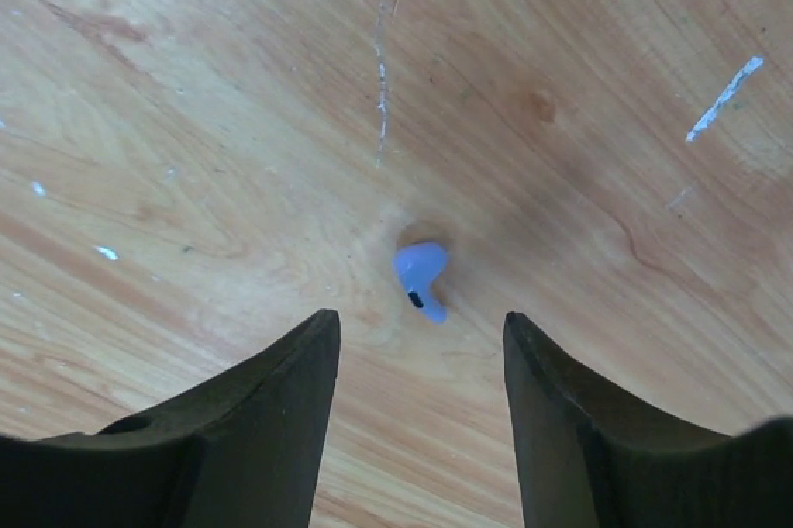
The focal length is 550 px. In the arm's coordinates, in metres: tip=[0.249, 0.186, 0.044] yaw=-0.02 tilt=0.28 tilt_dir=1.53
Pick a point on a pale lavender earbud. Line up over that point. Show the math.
Pale lavender earbud: pixel (421, 264)
Going straight down, the gripper lands at: (422, 268)
Gap right in the picture ≈ 0.000 m
Gap up in the picture ≈ 0.002 m
Picture right, in the arm's axes = (cos(yaw), sin(yaw)) = (cos(-0.02), sin(-0.02)) = (1.000, -0.020)
Picture up, in the arm's axes = (-sin(yaw), cos(yaw)) = (0.020, 1.000)
Move = gap right * picture right + gap up * picture up = 0.000 * (1.000, -0.020) + 0.002 * (0.020, 1.000) = (0.000, 0.002) m
Target = tip + move = (0.249, 0.186) + (0.000, 0.002) = (0.249, 0.188) m
Distance to move = sqrt(0.000^2 + 0.002^2) = 0.002 m
Lined up already (within 0.02 m)? 0.002 < 0.02, so yes
